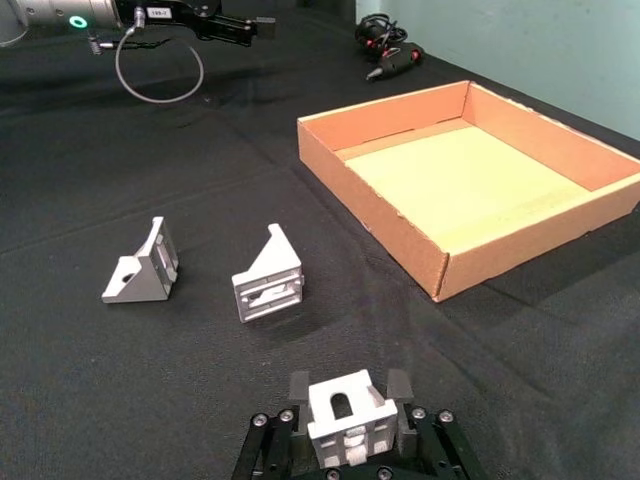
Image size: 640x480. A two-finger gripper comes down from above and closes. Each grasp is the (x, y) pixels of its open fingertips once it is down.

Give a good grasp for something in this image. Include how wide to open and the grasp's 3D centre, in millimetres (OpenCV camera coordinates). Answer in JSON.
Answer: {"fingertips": [[246, 244], [291, 329]], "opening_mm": 78, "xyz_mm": [-33, 26, 246]}

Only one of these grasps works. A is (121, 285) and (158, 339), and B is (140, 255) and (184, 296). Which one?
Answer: B

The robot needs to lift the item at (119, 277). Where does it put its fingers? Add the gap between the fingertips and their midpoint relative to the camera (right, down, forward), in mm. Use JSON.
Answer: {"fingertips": [[117, 304], [192, 253]], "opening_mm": 55, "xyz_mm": [-102, 23, 246]}

